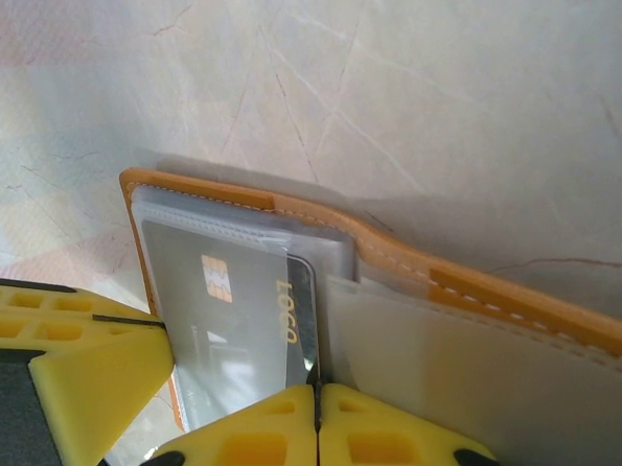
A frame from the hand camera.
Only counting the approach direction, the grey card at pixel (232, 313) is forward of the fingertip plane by 0.016 meters.
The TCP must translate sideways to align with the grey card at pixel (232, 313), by 0.021 meters left.
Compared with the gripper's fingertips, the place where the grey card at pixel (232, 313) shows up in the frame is higher.
